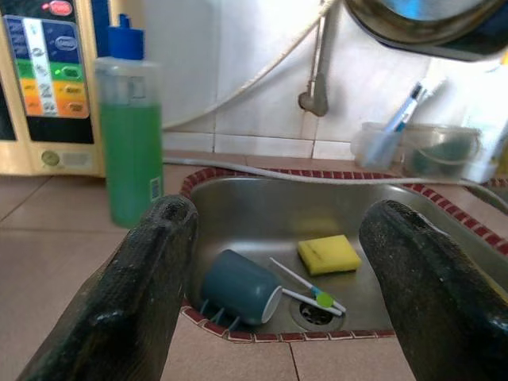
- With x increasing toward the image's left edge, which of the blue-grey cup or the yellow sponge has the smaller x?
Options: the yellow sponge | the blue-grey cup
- the yellow sponge
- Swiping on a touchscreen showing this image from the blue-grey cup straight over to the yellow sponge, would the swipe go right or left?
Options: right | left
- right
